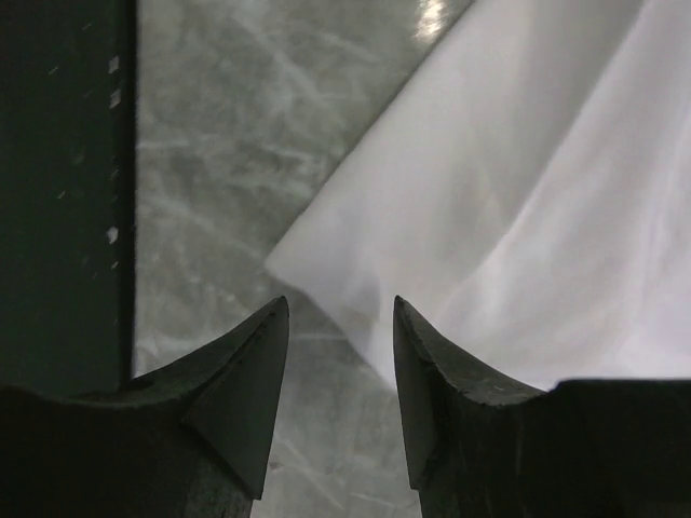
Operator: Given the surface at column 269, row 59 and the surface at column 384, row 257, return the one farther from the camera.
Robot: the surface at column 384, row 257
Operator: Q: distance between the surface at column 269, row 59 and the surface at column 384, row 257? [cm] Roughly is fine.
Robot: 9 cm
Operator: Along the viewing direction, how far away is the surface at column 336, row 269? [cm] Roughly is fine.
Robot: 18 cm
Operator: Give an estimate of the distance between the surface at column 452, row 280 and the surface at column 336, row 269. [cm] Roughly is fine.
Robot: 5 cm
